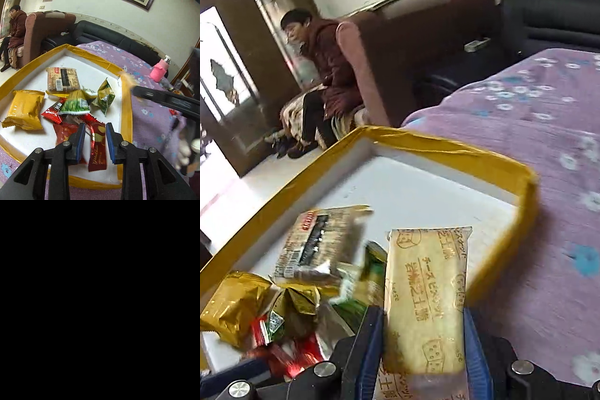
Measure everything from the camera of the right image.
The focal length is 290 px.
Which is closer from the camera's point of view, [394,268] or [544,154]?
[394,268]

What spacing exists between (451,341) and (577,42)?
148.0 centimetres

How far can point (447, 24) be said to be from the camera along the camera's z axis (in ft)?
4.303

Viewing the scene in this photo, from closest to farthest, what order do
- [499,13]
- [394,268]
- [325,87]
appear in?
[394,268], [499,13], [325,87]

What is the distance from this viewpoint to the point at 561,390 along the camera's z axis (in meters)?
0.060

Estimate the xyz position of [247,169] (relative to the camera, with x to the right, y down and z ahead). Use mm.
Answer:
(-1670, -372, 2875)

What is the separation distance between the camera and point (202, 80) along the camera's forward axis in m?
2.237

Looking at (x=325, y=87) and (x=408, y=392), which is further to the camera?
(x=325, y=87)

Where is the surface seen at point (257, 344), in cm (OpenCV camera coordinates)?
(-11.9, 11.2, 19.6)

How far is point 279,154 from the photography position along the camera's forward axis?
272.9 centimetres

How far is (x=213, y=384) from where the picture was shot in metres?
0.133

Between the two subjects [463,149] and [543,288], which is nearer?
[543,288]

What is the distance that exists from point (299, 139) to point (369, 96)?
1.312 metres

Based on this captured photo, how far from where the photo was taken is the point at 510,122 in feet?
0.980

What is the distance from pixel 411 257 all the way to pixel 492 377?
0.071 metres

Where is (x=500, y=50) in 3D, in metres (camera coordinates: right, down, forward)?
(0.512, -0.812, 1.344)

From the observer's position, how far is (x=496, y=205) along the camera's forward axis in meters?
0.247

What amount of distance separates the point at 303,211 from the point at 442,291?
0.242 metres

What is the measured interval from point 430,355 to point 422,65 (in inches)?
57.09

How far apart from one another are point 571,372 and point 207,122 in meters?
3.208

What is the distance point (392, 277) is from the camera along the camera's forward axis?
12.7cm

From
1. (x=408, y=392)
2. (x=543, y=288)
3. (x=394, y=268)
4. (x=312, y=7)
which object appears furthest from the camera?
(x=312, y=7)

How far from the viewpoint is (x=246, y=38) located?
236.4 cm
